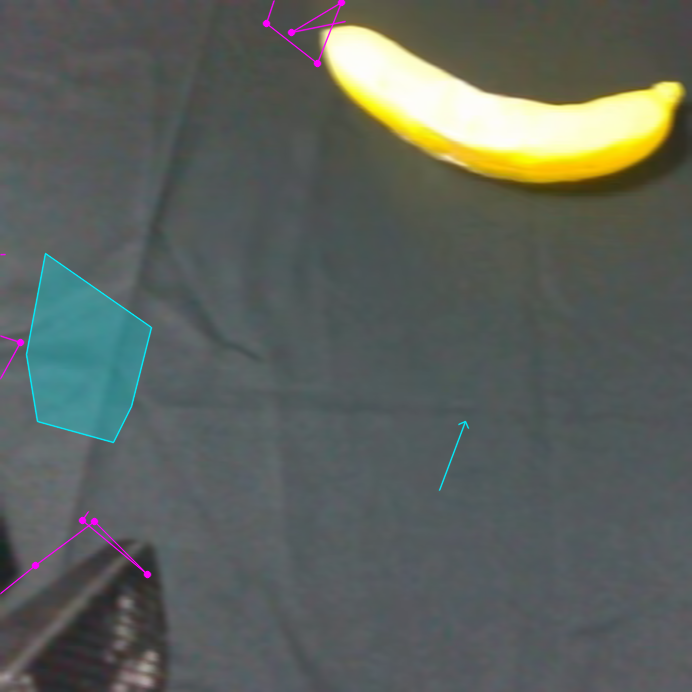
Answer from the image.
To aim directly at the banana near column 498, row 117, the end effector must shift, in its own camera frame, up.
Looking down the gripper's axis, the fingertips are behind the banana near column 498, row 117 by 34 cm.
